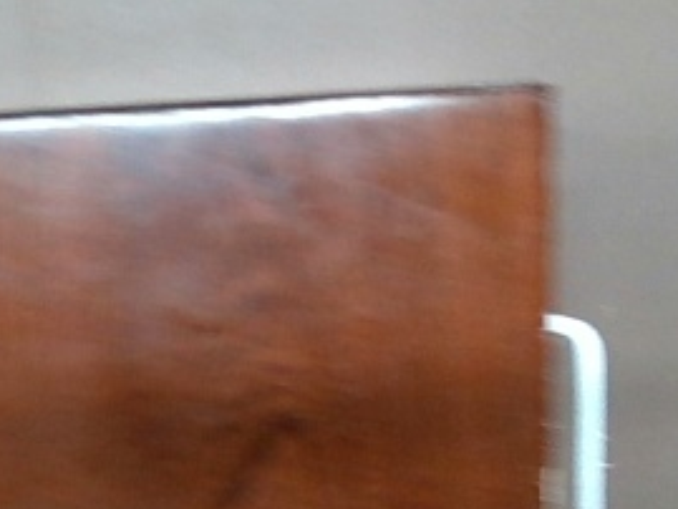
Is the point at (613, 429) nearer the camera than the point at (132, 283), or is it the reverse?
The point at (132, 283).
What's the straight distance from the point at (293, 283) over to the point at (608, 316)?
28.8 cm.
Could you check if the point at (608, 316) is closer to the camera than 30 cm? True or false?
False.
the depth at the point at (550, 401)?
36.4 cm.
Could you tell me how far apart the point at (613, 429) and the point at (550, 401) really are?
24.1 cm.
What distance separates the point at (482, 409) from the point at (132, 283)?
13.5 cm.
Could you check if the point at (293, 283) is closer to the camera than 10 cm? True or false?
False.
